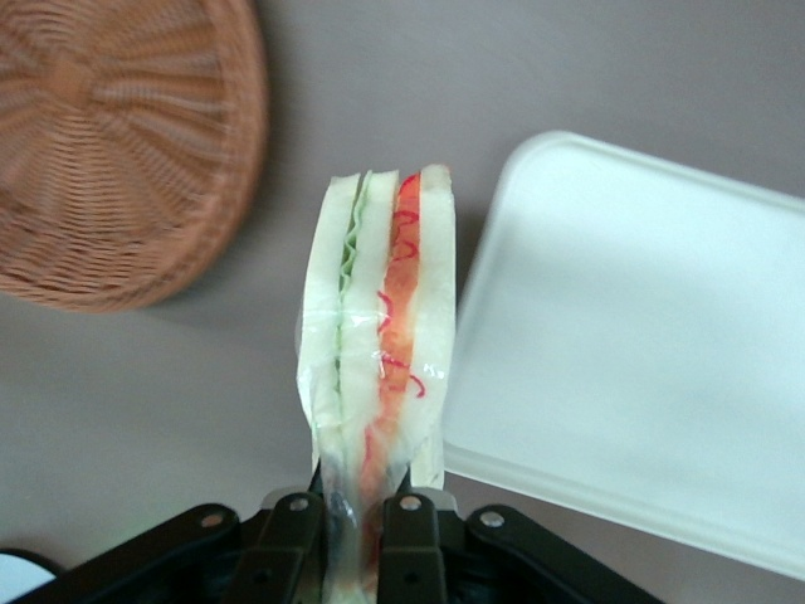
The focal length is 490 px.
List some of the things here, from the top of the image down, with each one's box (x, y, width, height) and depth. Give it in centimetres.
1. brown wicker basket: [0, 0, 267, 312], 32.5 cm
2. white plastic tray: [445, 133, 360, 446], 34.5 cm

